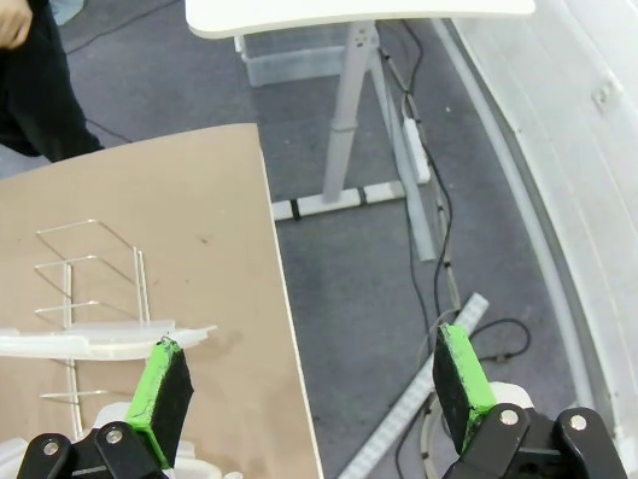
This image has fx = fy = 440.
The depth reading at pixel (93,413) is 0.38 metres.
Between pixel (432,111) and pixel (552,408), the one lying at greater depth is pixel (432,111).
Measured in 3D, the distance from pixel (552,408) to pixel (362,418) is 0.68 metres.
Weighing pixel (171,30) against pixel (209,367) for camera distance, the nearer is pixel (209,367).
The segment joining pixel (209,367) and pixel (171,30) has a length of 1.98 metres.
